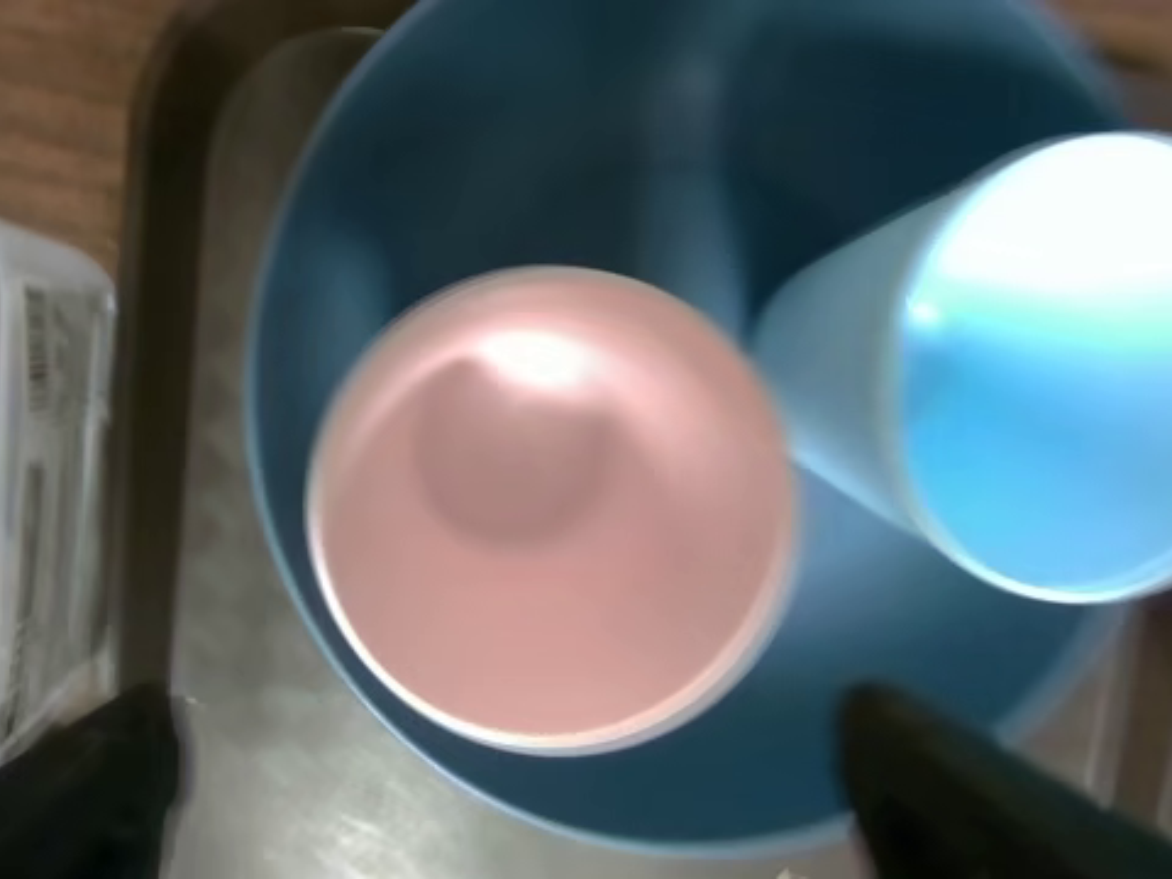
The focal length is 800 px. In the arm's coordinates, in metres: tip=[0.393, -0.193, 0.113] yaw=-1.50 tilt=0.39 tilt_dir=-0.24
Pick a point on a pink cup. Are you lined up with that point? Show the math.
Pink cup: at (494, 560)
Spot straight below the gripper: (472, 630)
Error right in the picture ≈ 0.004 m
Error up in the picture ≈ 0.010 m
Picture right, in the arm's axes = (cos(yaw), sin(yaw)) = (cos(-1.50), sin(-1.50)) = (0.071, -0.997)
Picture up, in the arm's axes = (-sin(yaw), cos(yaw)) = (0.997, 0.071)
Move = error right × picture right + error up × picture up = 0.004 × (0.071, -0.997) + 0.010 × (0.997, 0.071) = (0.010, -0.003) m
Goal = tip + move = (0.393, -0.193) + (0.010, -0.003) = (0.403, -0.196) m
Distance to move = √(0.010² + (-0.003)²) = 0.010 m
Lined up (within 0.02 m)? 0.010 < 0.02, so yes
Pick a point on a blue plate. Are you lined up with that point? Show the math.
Blue plate: at (662, 142)
Spot straight below the gripper: (472, 630)
Error right in the picture ≈ 0.054 m
Error up in the picture ≈ 0.100 m
Picture right, in the arm's axes = (cos(yaw), sin(yaw)) = (cos(-1.50), sin(-1.50)) = (0.071, -0.997)
Picture up, in the arm's axes = (-sin(yaw), cos(yaw)) = (0.997, 0.071)
Move = error right × picture right + error up × picture up = 0.054 × (0.071, -0.997) + 0.100 × (0.997, 0.071) = (0.104, -0.047) m
Goal = tip + move = (0.393, -0.193) + (0.104, -0.047) = (0.497, -0.240) m
Distance to move = √(0.104² + (-0.047)²) = 0.114 m
Lined up (within 0.02 m)? 0.114 ≥ 0.02, so no
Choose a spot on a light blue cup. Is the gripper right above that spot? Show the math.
Light blue cup: at (1021, 350)
Spot straight below the gripper: (472, 630)
Error right in the picture ≈ 0.122 m
Error up in the picture ≈ 0.048 m
Picture right, in the arm's axes = (cos(yaw), sin(yaw)) = (cos(-1.50), sin(-1.50)) = (0.071, -0.997)
Picture up, in the arm's axes = (-sin(yaw), cos(yaw)) = (0.997, 0.071)
Move = error right × picture right + error up × picture up = 0.122 × (0.071, -0.997) + 0.048 × (0.997, 0.071) = (0.057, -0.118) m
Goal = tip + move = (0.393, -0.193) + (0.057, -0.118) = (0.450, -0.311) m
Distance to move = √(0.057² + (-0.118)²) = 0.131 m
Lined up (within 0.02 m)? 0.131 ≥ 0.02, so no
